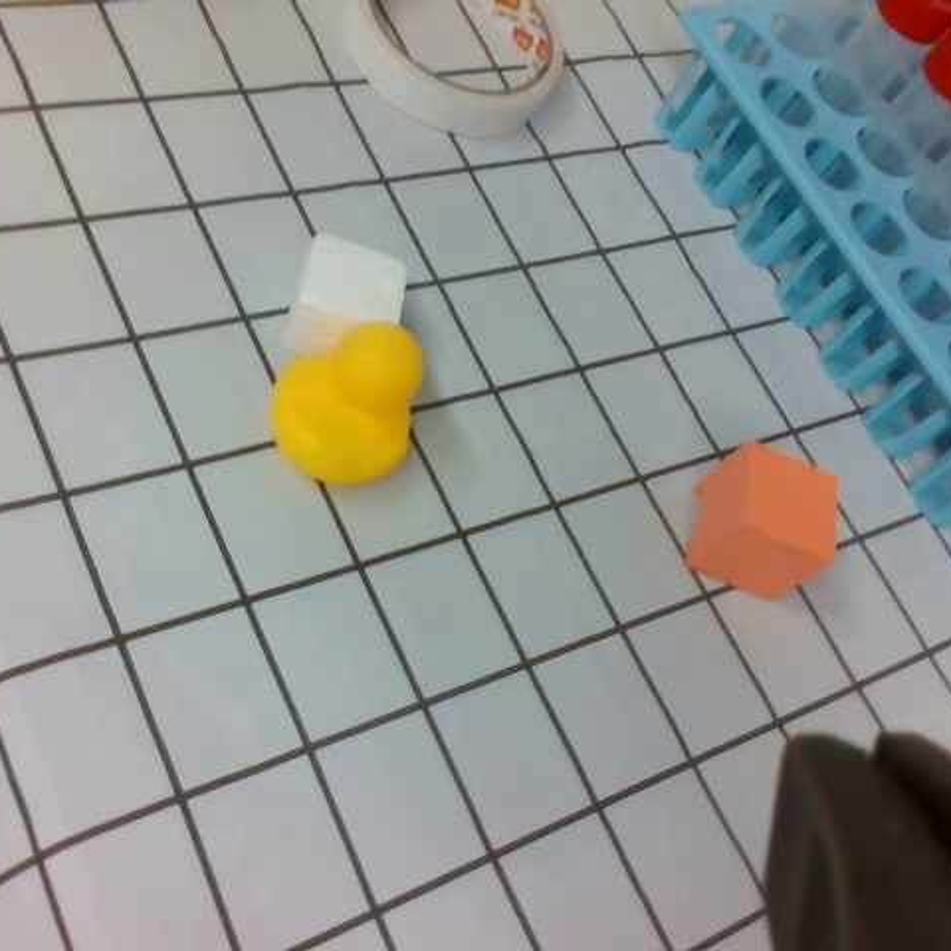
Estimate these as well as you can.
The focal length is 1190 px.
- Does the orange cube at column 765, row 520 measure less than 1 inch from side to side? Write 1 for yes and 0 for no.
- 0
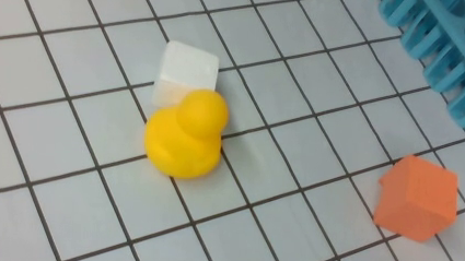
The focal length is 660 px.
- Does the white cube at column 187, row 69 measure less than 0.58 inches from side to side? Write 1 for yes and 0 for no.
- 0
